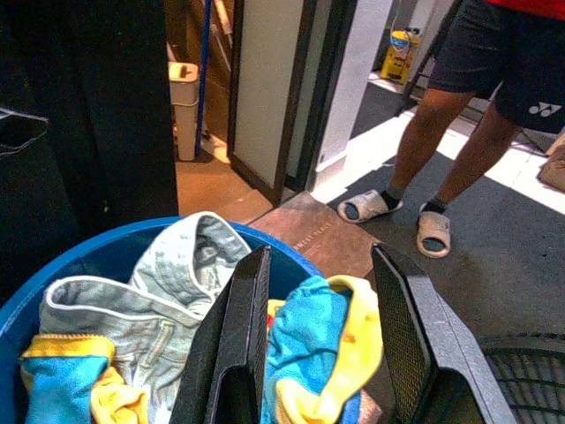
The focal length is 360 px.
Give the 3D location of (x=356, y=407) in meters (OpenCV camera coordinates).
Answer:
(0.063, 0.168, 0.302)

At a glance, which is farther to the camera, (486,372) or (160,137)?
(160,137)

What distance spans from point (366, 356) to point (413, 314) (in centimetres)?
25.7

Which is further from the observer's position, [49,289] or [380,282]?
[49,289]

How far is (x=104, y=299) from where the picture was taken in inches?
13.26

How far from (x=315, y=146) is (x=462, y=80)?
486 millimetres

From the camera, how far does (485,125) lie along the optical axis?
1077 millimetres

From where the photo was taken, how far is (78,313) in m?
0.303

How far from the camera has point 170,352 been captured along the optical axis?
1.120 feet

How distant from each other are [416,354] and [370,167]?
1.581 meters

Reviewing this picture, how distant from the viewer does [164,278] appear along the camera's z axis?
0.351m

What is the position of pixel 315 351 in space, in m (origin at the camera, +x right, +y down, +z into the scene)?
(0.031, 0.133, 0.332)

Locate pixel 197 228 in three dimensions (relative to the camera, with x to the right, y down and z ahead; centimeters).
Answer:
(-9.2, 2.2, 39.3)

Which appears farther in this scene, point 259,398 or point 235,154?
point 235,154

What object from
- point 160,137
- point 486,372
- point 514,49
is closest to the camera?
point 486,372

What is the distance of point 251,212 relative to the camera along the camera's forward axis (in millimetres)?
1263

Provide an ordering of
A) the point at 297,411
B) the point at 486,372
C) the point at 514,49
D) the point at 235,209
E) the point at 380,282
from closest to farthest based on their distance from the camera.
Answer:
the point at 486,372 → the point at 380,282 → the point at 297,411 → the point at 514,49 → the point at 235,209

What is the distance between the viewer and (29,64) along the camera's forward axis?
11.29 inches

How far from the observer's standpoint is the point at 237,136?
134.9cm

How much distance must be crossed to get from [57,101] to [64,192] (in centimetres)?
9.7

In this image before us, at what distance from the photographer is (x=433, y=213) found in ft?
4.225

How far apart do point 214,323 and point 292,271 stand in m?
0.340

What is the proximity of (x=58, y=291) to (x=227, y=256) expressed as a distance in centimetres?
16.9
